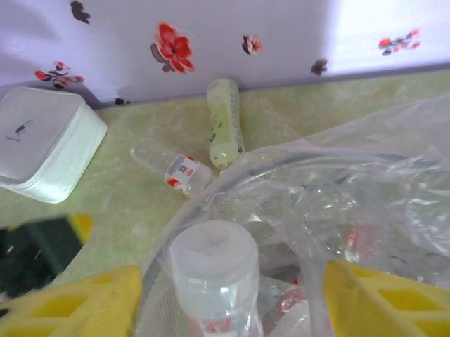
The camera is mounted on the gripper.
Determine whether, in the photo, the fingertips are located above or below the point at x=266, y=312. Above.
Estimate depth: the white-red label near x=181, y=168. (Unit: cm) Roughly 47 cm.
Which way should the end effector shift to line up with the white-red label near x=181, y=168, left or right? Left.
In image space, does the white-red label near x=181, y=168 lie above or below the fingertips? Above.
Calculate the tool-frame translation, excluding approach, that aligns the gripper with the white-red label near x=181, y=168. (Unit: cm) 8 cm to the left, then 12 cm down.
